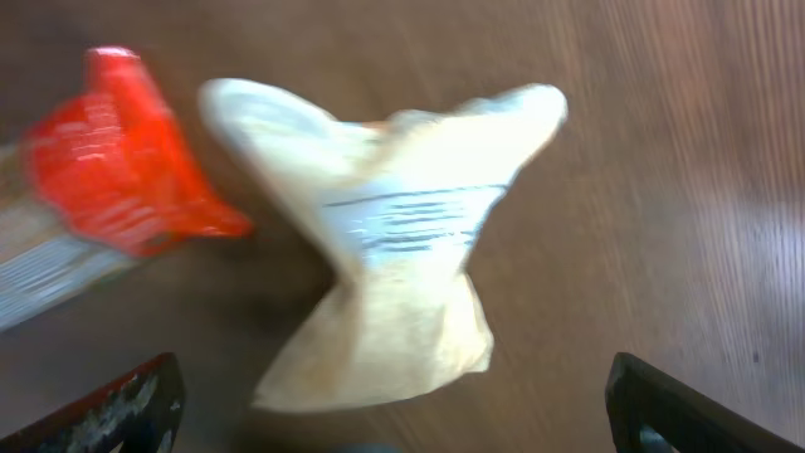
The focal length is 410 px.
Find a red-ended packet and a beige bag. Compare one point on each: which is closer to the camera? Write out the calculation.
Red-ended packet: pixel (107, 195), depth ≈ 18.4 cm
Beige bag: pixel (390, 189), depth ≈ 14.2 cm
Comparison: 14.2 < 18.4
Answer: beige bag
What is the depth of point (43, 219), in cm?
19.6
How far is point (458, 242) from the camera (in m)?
0.150
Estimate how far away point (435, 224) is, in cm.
14.5
